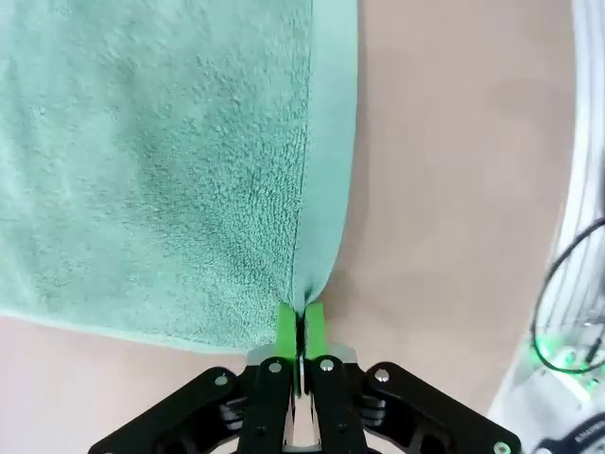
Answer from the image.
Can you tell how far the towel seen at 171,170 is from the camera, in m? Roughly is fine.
0.14 m or so.
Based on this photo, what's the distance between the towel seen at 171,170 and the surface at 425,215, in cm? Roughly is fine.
roughly 12 cm
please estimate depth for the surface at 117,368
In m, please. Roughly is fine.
Maybe 0.19 m.
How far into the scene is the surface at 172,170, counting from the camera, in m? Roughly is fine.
Roughly 0.14 m from the viewpoint.
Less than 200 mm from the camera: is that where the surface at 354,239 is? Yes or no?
yes
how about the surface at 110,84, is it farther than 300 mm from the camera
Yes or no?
no
